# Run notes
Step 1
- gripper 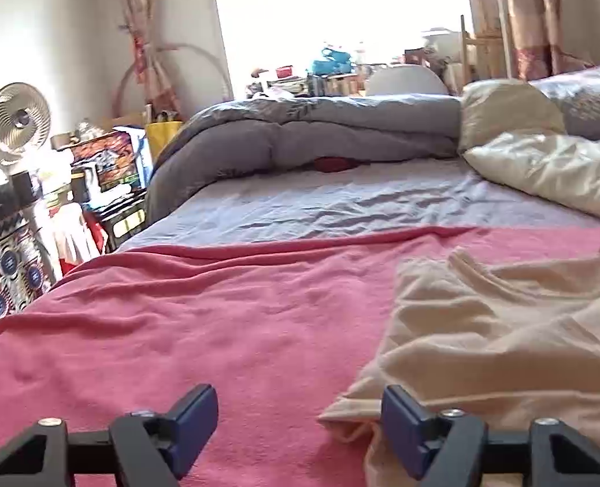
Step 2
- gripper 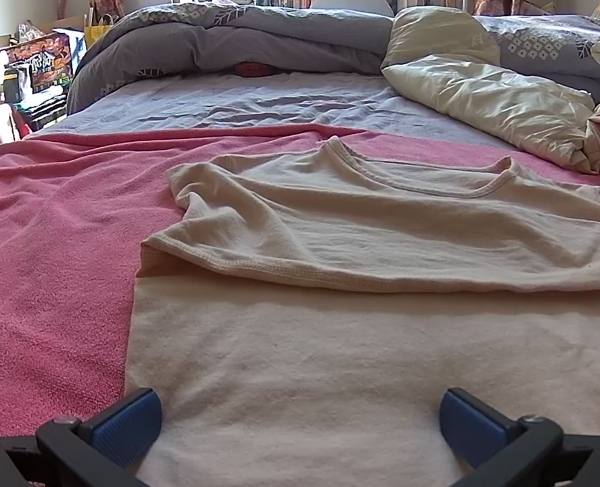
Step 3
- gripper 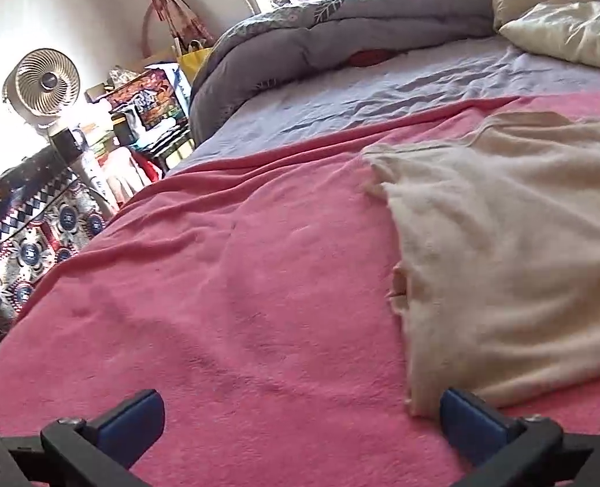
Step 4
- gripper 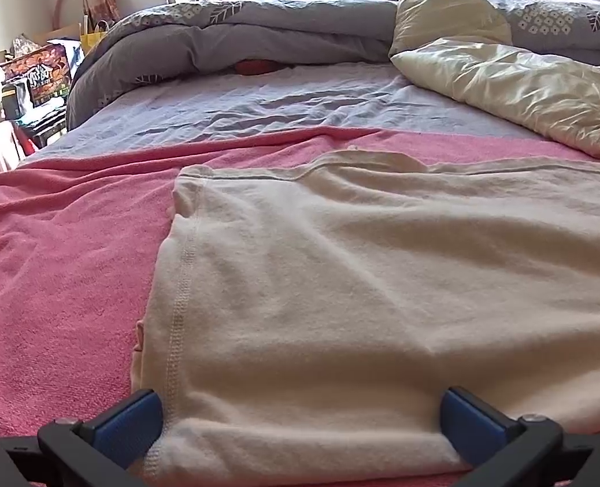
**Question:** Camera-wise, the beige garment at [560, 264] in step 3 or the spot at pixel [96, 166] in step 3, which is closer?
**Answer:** The beige garment at [560, 264] in step 3

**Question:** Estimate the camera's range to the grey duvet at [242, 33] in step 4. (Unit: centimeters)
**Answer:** 86.3 cm

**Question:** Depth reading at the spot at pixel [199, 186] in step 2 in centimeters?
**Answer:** 29.6 cm

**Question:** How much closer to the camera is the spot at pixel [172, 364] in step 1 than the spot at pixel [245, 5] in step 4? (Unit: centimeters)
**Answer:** 59.8 cm

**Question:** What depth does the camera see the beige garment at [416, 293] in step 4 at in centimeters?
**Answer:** 18.6 cm

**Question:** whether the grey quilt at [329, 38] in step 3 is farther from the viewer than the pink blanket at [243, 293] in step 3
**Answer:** Yes

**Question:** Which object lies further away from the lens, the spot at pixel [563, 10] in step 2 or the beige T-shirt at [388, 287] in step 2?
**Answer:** The spot at pixel [563, 10] in step 2

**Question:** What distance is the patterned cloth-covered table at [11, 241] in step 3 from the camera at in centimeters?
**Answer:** 111.7 cm

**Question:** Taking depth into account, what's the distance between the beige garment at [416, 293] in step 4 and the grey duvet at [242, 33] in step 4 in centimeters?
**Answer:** 85.1 cm

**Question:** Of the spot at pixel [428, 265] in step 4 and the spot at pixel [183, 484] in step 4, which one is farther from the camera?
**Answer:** The spot at pixel [428, 265] in step 4

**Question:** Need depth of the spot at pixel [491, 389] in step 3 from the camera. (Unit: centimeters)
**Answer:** 13.7 cm

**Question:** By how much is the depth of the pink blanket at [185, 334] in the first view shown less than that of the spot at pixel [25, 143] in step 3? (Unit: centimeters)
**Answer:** 103.9 cm

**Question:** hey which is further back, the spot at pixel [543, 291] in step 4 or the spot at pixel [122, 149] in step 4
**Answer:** The spot at pixel [122, 149] in step 4

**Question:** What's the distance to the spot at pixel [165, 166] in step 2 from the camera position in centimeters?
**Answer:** 37.0 cm

